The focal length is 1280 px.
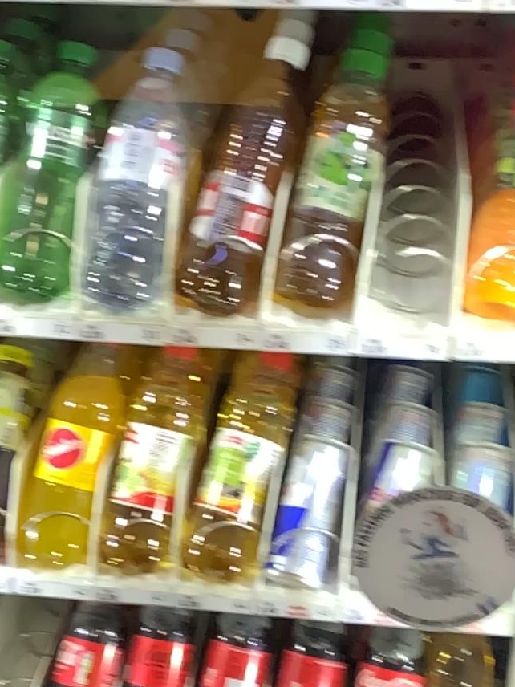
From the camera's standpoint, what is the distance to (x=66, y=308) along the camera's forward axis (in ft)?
3.66

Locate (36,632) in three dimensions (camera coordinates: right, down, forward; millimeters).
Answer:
(-250, 328, 1430)

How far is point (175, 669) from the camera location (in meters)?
1.31

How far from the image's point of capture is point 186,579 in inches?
47.6

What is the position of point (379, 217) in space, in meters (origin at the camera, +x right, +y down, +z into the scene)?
(0.12, -0.13, 1.33)

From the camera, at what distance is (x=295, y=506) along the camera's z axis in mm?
1198

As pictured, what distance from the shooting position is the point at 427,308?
3.75ft

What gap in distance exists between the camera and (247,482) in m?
1.20

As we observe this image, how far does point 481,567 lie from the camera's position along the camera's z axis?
0.95m

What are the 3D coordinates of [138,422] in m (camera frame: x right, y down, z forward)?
(-0.11, 0.08, 1.23)

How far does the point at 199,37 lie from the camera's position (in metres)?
1.41

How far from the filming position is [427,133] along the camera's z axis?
1526mm
